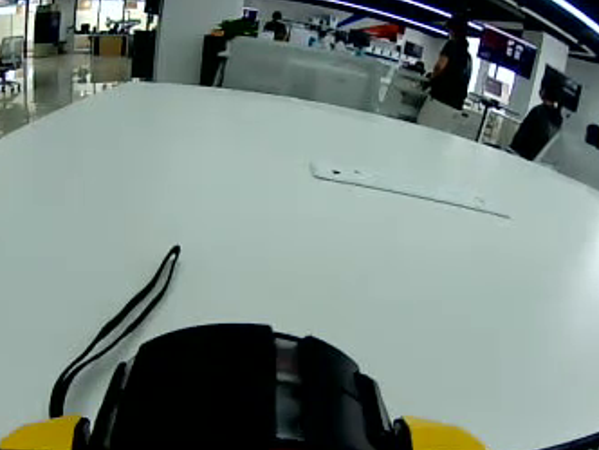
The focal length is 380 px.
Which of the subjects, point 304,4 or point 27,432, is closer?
point 27,432

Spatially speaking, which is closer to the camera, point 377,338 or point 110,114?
point 377,338

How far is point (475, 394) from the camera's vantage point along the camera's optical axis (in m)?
0.192

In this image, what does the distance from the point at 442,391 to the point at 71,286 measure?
0.230 m

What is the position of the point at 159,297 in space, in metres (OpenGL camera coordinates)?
(-0.081, -0.042, -0.209)

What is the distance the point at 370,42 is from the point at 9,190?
615.9 centimetres

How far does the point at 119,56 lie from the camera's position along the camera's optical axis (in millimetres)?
4959

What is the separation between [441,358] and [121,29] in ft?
20.500

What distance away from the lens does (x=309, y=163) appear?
493 mm

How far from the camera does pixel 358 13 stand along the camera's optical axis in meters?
5.611

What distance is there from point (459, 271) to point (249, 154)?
29.5 cm

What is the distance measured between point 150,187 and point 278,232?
136mm

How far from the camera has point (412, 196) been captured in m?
0.469

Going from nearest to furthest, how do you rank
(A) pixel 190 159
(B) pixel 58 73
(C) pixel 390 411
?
(C) pixel 390 411 < (A) pixel 190 159 < (B) pixel 58 73

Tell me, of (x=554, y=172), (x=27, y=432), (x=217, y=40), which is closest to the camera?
(x=27, y=432)

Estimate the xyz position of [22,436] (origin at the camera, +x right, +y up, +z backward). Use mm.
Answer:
(-69, -54, -67)

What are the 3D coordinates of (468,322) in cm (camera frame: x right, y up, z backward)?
(12.6, -6.9, -25.5)

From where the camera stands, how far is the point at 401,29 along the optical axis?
559.0 cm

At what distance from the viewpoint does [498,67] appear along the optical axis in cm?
324.1

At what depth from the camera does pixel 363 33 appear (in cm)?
553.0

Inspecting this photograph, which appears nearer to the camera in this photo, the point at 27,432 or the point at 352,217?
the point at 27,432

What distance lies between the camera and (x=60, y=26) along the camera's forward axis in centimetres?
456.1

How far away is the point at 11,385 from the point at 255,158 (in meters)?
0.391
